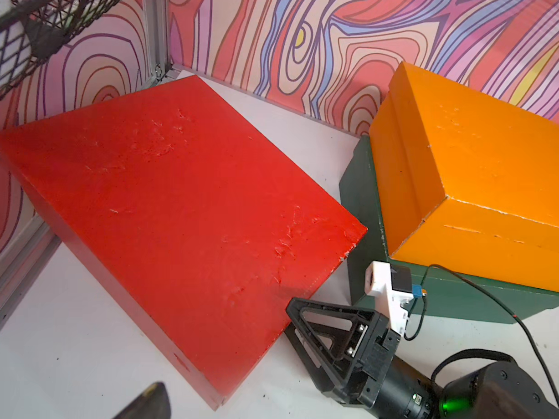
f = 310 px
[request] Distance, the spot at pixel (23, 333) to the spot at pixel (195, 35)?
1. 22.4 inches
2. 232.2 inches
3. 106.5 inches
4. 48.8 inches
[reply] 1
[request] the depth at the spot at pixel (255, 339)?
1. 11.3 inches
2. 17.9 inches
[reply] 1
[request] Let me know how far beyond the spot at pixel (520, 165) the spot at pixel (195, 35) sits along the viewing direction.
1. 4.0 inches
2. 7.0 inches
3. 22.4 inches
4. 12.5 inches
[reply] 4
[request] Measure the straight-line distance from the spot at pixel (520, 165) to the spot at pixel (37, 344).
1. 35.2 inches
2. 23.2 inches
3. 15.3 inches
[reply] 2
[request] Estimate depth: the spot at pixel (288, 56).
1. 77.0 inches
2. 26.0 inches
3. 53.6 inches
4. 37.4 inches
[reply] 2
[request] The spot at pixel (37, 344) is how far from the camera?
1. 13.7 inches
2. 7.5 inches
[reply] 1
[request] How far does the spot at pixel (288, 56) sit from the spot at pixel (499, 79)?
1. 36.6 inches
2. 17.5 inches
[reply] 2
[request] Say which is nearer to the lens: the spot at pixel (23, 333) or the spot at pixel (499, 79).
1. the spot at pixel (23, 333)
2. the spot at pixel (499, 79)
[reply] 1
